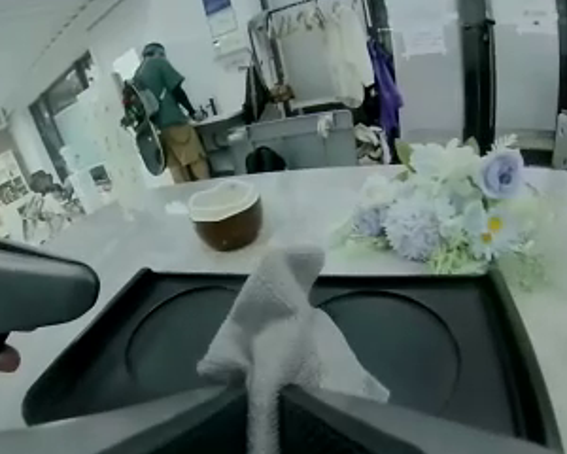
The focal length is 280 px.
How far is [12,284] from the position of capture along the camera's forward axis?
7.9 cm

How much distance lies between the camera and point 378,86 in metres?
2.046

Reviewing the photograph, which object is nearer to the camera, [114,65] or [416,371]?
[416,371]

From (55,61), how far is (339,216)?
15.937ft

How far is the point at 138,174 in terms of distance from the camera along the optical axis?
3048mm

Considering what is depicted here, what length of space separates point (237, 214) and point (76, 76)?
4422 mm

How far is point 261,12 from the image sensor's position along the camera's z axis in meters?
2.167

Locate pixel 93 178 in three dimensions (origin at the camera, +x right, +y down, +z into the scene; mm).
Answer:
(-2662, -714, 3532)

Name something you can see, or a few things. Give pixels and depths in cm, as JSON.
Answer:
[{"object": "cloth", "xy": [271, 318], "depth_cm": 11.4}]

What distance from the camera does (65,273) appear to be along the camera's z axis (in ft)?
0.330

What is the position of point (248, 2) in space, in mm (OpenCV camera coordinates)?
(-274, -1958, 2146)

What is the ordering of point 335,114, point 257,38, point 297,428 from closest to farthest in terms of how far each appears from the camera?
point 297,428 < point 335,114 < point 257,38

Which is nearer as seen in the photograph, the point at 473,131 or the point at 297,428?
the point at 297,428

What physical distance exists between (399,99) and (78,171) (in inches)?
170.69

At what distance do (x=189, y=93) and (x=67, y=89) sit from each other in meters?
2.283

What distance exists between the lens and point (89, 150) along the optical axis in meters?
3.492

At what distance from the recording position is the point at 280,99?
245.5cm

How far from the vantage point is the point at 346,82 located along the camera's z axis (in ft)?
7.037
